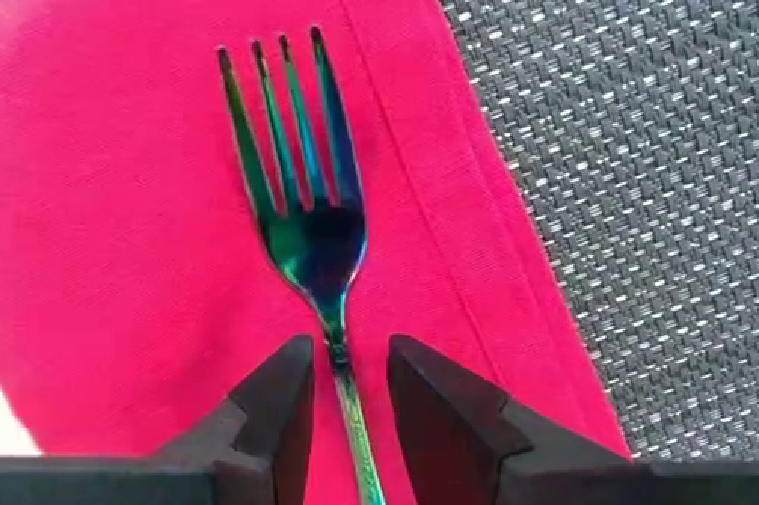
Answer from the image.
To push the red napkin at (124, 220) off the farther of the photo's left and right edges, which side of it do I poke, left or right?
left

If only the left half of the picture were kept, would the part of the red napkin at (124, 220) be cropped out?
no

